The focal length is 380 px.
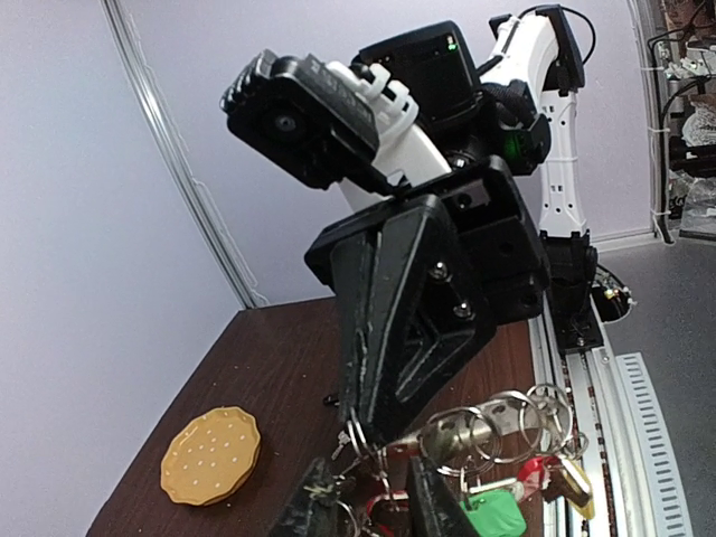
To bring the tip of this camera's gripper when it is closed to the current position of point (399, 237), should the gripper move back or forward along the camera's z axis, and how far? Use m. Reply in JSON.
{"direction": "forward", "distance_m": 0.039}

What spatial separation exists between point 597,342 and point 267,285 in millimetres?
792

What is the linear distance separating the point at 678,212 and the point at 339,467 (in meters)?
0.825

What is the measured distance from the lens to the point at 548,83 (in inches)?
15.07

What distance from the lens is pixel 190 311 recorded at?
0.816 m

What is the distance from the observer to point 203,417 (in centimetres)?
59.1

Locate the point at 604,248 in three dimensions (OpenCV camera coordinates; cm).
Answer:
(46.5, -6.0, 64.3)

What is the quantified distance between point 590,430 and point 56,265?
2.838ft

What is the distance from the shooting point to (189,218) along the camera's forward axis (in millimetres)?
856

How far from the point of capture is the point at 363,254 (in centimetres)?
14.2

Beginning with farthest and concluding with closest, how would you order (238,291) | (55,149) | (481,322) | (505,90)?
(238,291)
(55,149)
(505,90)
(481,322)

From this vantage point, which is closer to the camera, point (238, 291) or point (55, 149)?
point (55, 149)

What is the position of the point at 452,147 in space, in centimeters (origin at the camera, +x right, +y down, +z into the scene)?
(4.8, -7.5, 20.2)

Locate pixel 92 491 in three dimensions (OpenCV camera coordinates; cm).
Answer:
(-49.8, 38.2, 47.6)

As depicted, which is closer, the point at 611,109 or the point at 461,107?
the point at 461,107

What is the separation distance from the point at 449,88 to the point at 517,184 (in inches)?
21.87

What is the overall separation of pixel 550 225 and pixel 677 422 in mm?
304

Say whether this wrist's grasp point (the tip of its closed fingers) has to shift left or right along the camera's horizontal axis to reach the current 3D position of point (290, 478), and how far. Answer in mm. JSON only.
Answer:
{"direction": "left", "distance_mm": 109}

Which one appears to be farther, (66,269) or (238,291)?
(238,291)

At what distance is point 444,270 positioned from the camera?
0.134 meters

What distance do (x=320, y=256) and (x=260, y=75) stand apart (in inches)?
3.43

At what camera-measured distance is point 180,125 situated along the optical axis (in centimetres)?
76.9

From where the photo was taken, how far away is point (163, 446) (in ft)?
1.924

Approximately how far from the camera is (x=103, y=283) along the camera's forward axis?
611 millimetres

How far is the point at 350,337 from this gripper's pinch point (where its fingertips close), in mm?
46

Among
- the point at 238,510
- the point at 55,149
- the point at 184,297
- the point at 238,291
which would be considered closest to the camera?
the point at 238,510

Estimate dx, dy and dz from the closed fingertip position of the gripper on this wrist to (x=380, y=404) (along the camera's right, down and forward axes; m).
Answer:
(0.003, -0.015, 0.015)
